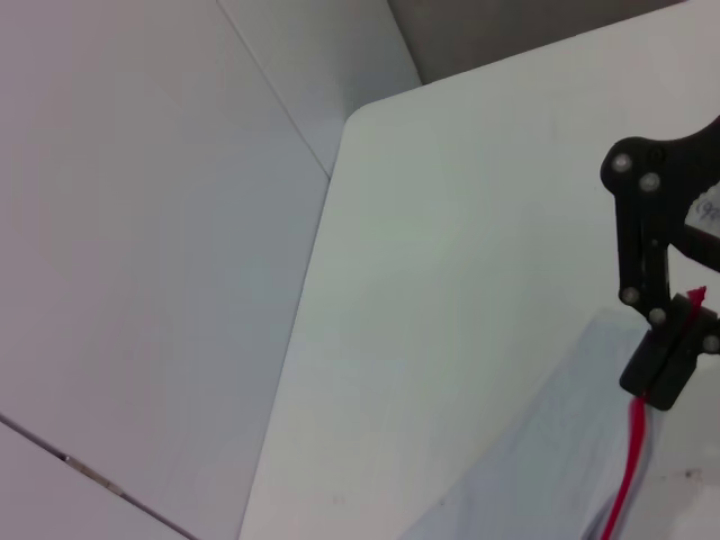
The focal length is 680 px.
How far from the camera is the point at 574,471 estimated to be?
1.369 feet

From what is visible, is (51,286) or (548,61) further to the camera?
(548,61)

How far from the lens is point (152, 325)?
1.527ft

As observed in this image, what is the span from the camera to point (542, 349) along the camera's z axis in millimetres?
481

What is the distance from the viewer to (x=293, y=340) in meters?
0.611

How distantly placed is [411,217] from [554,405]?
246mm

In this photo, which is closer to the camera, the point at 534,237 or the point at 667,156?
the point at 667,156

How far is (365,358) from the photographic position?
55.6 centimetres

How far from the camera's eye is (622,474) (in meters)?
0.403

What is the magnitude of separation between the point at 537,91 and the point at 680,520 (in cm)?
42.8

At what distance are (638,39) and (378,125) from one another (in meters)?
0.271

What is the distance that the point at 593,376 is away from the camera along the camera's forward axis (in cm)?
45.0

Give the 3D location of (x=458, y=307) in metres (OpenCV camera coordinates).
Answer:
(0.084, 0.028, 0.543)

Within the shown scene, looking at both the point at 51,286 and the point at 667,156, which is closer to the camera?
the point at 667,156

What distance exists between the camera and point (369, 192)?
695mm

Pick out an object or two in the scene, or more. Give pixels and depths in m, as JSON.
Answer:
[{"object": "zipper", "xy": [630, 474], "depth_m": 0.401}]

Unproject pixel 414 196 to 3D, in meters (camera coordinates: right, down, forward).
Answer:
(0.060, -0.074, 0.658)

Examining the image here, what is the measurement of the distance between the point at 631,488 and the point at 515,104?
400mm
